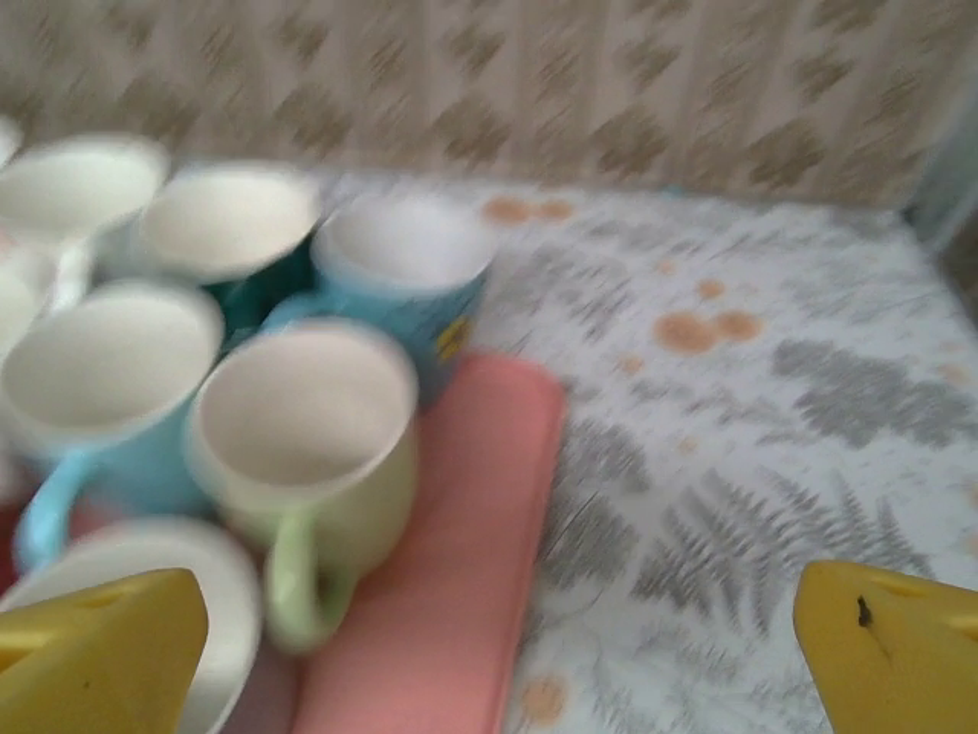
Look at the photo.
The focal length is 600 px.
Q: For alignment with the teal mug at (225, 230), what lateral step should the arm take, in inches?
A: 5.4 in left.
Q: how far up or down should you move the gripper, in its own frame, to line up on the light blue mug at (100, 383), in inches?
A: 1.6 in down.
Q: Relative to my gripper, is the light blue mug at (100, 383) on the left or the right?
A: Left.
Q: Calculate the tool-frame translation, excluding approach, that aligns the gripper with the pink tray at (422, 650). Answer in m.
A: 0.032 m left and 0.153 m down.
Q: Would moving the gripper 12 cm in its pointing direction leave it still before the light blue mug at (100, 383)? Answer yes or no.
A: Yes.
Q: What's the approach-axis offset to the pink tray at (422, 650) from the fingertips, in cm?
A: 11.6 cm.
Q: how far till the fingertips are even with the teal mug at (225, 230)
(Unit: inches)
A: 9.2 in.
